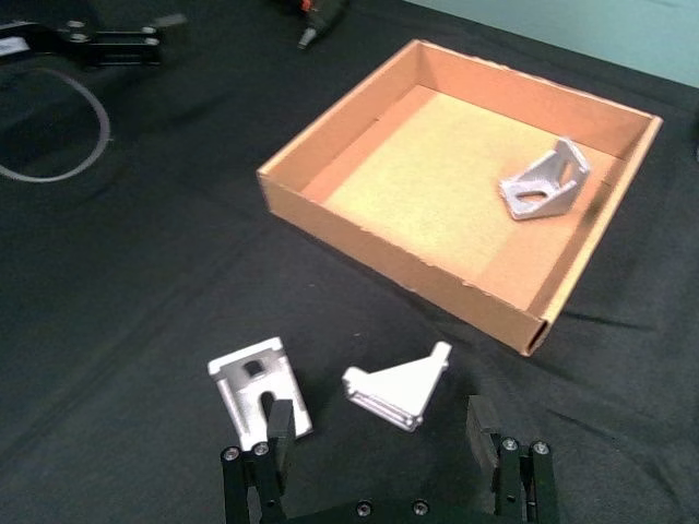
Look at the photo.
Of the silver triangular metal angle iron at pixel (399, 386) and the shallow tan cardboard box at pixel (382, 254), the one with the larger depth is the shallow tan cardboard box.
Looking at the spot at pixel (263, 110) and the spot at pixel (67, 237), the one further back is the spot at pixel (263, 110).
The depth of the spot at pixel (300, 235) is 0.30m.
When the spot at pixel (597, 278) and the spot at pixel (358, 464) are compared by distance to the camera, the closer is the spot at pixel (358, 464).
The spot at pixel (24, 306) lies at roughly 0.28m from the camera.
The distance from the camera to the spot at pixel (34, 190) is 0.34m.
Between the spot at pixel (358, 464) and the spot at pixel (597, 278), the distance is 0.19m.
